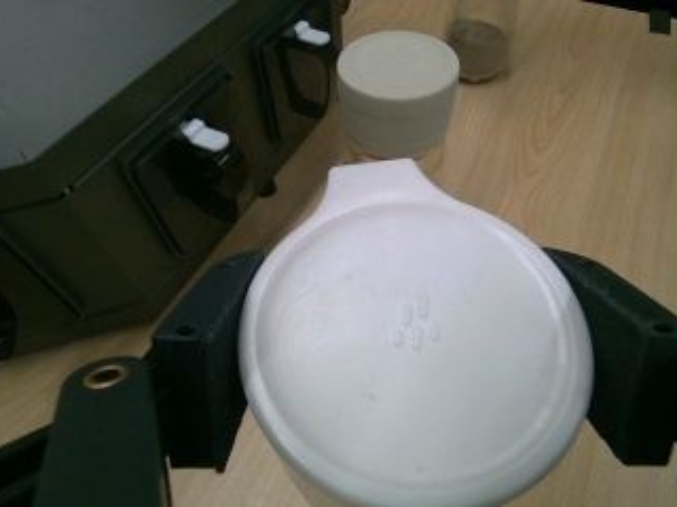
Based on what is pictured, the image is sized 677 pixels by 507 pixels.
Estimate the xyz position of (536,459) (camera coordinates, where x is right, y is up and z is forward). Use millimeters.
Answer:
(30, -31, 68)

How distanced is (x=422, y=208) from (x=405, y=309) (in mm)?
24

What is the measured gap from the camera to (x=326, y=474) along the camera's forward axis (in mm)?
67

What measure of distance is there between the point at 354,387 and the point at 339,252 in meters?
0.027

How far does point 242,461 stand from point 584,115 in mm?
439

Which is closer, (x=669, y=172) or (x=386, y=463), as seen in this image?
(x=386, y=463)

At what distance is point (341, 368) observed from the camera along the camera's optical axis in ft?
0.255

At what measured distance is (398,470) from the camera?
0.222ft

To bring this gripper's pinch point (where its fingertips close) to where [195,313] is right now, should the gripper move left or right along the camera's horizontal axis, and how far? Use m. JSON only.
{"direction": "left", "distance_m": 0.037}

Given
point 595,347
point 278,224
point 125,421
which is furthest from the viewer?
point 278,224

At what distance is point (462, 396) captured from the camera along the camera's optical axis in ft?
0.244

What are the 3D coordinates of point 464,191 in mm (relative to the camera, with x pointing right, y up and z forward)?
(107, 53, 388)

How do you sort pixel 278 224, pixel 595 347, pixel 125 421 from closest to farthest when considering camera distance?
pixel 125 421 < pixel 595 347 < pixel 278 224

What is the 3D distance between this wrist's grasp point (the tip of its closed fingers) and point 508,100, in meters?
0.426

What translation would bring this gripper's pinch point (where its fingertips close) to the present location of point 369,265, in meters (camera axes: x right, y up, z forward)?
(-0.007, 0.006, -0.025)

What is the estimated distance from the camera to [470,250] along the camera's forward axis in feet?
0.289

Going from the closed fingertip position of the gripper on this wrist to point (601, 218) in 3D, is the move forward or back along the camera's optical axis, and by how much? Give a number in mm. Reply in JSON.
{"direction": "forward", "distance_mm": 251}

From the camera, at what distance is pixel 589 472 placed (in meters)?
0.250

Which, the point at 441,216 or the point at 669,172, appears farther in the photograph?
the point at 669,172

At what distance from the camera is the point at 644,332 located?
0.068 m

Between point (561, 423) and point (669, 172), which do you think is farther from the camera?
point (669, 172)

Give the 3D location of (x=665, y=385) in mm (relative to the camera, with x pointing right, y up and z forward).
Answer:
(50, -20, 69)

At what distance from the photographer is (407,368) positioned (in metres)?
0.077

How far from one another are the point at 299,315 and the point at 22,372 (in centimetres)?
30.7

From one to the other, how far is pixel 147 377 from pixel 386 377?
0.037m

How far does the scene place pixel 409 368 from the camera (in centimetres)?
7.7
